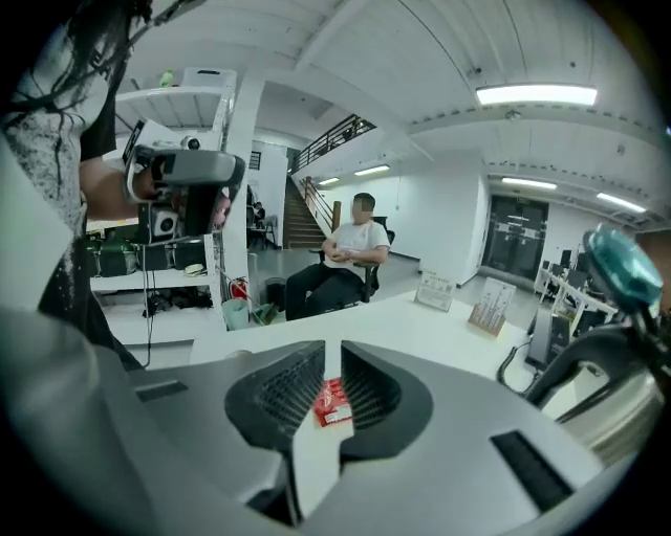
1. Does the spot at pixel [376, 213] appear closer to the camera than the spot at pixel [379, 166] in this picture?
No.
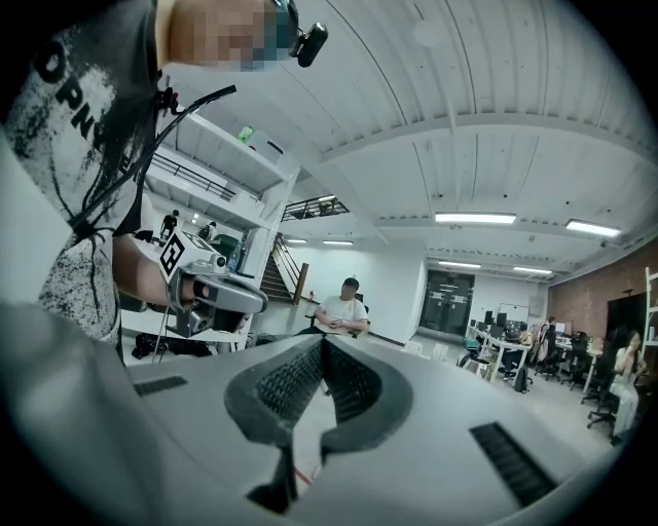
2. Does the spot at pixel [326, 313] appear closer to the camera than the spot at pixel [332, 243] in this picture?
Yes.
